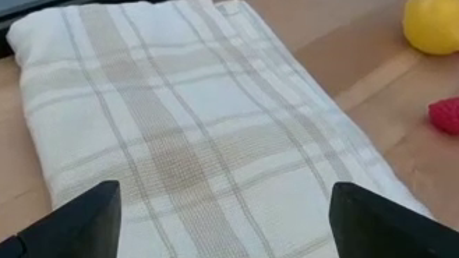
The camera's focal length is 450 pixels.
Say someone nudges the lemon straight toward the middle of the picture. Would it slide left or right?
Left.
If you guide a person sharing the camera's view toward the lemon by clock directions, with 12 straight ahead, is it closer to 3 o'clock or 9 o'clock?
3 o'clock.
Would the strawberry at (455, 113) survive a crop that discards everything to the right of the gripper?
No.
